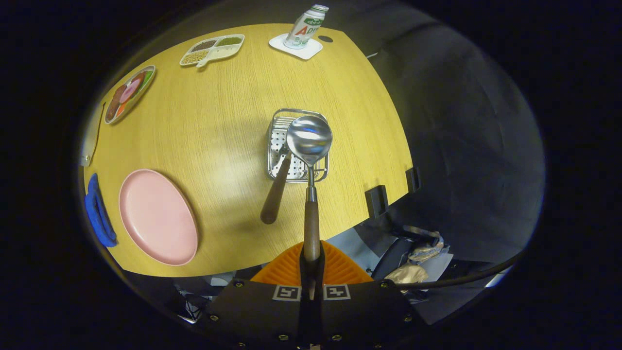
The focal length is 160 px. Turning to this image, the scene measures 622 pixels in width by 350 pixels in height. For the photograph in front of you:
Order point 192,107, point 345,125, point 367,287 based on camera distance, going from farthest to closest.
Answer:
point 345,125 → point 192,107 → point 367,287

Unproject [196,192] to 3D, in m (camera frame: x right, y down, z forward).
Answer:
(-0.209, 0.022, 0.223)

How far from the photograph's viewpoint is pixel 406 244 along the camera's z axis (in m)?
1.01

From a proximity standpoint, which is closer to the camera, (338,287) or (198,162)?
(338,287)

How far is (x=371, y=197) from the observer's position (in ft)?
1.20

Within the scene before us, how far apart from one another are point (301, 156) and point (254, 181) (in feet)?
0.51

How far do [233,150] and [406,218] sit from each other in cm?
139.8

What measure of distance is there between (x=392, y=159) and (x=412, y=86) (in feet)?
1.76

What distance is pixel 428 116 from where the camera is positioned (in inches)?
23.07

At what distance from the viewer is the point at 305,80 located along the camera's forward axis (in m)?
0.31

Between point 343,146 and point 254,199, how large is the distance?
230mm

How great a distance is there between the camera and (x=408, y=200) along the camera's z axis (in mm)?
1076

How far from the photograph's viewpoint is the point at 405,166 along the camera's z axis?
17.80 inches

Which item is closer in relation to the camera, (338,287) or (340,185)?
(338,287)

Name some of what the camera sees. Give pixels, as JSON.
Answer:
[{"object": "pink plate", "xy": [158, 216]}, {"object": "spoon", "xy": [309, 141]}, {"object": "wire cutlery holder", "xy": [277, 145]}, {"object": "divided snack tray", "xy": [214, 46]}, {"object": "bottle", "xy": [306, 26]}, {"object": "brown handle", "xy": [275, 192]}]

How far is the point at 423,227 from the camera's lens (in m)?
1.05

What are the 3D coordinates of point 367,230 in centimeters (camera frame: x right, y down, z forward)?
(44.1, 47.8, 124.0)

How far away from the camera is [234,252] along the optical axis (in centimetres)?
24.7
